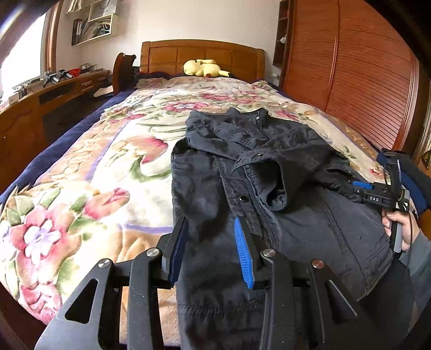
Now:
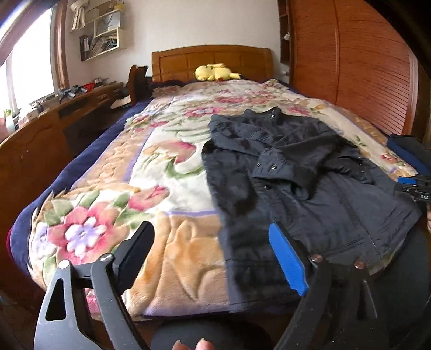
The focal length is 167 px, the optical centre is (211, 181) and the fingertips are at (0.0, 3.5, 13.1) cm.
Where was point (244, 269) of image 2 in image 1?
[201, 319]
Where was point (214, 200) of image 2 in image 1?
[175, 216]
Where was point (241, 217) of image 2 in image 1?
[205, 243]
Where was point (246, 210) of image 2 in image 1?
[213, 233]
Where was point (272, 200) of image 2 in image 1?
[246, 220]
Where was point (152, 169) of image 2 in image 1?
[116, 168]
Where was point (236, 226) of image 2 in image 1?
[197, 258]
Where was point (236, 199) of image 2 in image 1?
[202, 218]
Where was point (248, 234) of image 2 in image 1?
[210, 271]
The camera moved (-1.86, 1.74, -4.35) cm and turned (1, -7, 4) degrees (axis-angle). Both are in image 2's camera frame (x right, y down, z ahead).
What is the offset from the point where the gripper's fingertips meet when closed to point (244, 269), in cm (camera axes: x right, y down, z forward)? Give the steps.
Match in image 1: (201, 319)
Lens distortion: too large to triangulate
Depth by eye ≈ 12.4 cm
Right of the camera ≈ 2.8 cm
Down from the camera ≈ 7.4 cm
From the fingertips = (right, down, depth) - fingertips = (2.8, 7.4, 12.4) - (0.0, 3.5, 13.1) = (2.8, 3.9, -0.7) cm
Between the fingers? no
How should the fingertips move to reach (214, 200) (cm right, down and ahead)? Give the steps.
Match in image 1: (175, 216)
Lens distortion: too large to triangulate
Depth by eye ≈ 21.3 cm
Right of the camera = (x - centre x) × depth / focal length = (214 - 211) × 21.3 / 167 = 0.4 cm
Down from the camera = (y - centre y) × depth / focal length = (200 - 181) × 21.3 / 167 = 2.4 cm
From the fingertips = (right, down, depth) - fingertips = (0.4, 2.4, 21.3) - (0.0, 3.5, 13.1) = (0.4, -1.1, 8.2) cm
Between the fingers? no
